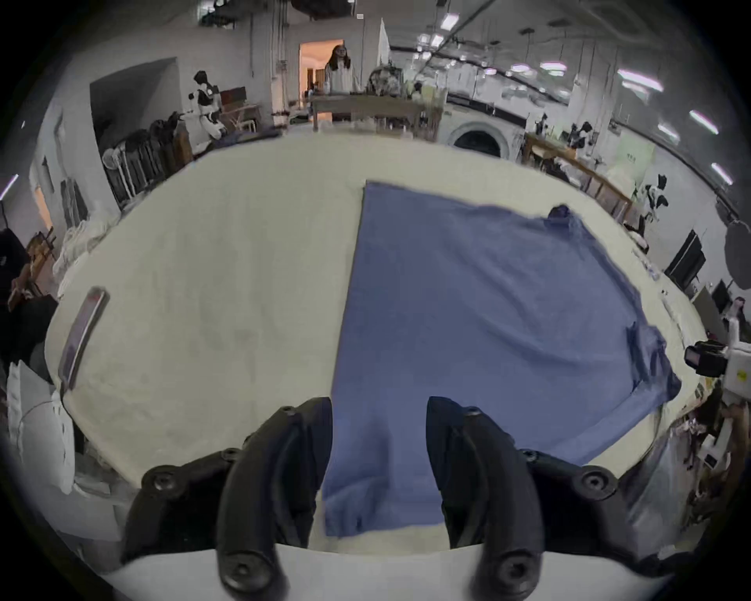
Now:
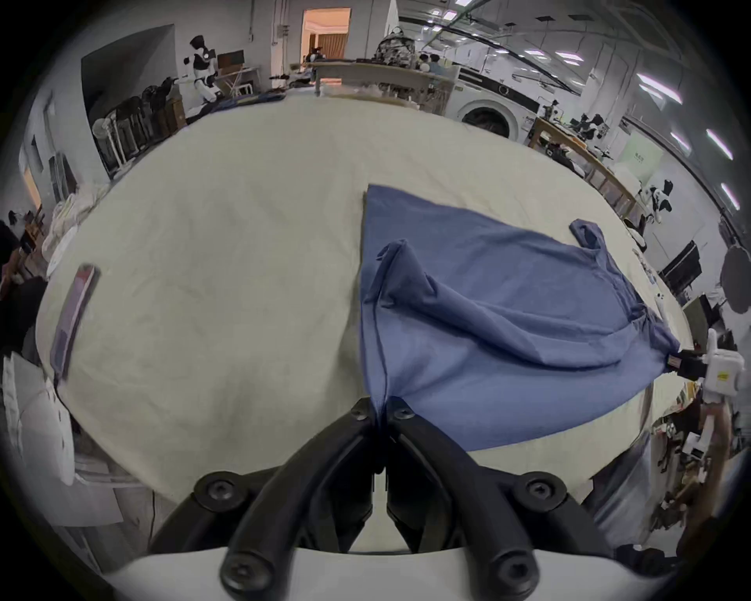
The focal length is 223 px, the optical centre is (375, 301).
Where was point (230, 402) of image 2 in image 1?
[224, 409]
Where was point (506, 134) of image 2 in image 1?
[497, 153]
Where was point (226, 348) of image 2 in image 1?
[224, 360]
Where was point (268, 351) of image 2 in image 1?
[261, 363]
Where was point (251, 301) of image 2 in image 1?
[249, 318]
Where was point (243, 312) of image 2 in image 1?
[241, 327]
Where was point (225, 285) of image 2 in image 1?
[226, 304]
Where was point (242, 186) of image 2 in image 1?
[244, 216]
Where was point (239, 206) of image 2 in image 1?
[241, 234]
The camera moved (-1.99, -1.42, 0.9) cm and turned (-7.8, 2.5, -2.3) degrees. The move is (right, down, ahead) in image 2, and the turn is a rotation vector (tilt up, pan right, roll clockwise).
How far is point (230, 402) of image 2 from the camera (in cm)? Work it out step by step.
Same point in image 1: (224, 409)
Lens distortion: too large to triangulate
Estimated depth ≈ 13.4 cm
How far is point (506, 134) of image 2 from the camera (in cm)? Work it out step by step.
Same point in image 1: (497, 153)
Lens distortion: too large to triangulate
Estimated depth ≈ 104.6 cm
